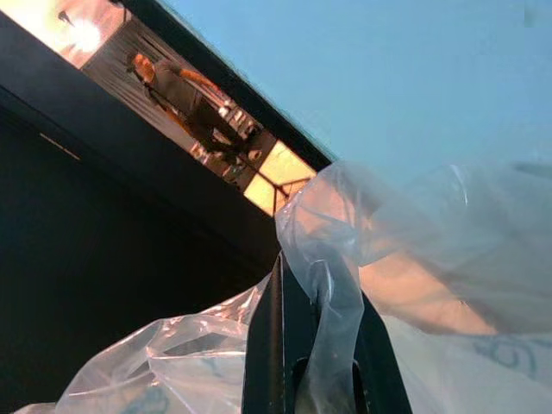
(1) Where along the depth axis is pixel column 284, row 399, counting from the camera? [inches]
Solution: Depth: 2.4 in.
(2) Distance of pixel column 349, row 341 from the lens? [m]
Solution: I'd say 0.073 m.
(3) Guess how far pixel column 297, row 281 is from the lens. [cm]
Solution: About 8.2 cm.
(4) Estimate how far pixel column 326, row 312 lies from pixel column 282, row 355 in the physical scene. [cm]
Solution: About 1.4 cm.
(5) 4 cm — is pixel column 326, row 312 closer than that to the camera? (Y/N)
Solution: N
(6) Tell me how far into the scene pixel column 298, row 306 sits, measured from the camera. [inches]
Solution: Looks like 3.0 in.
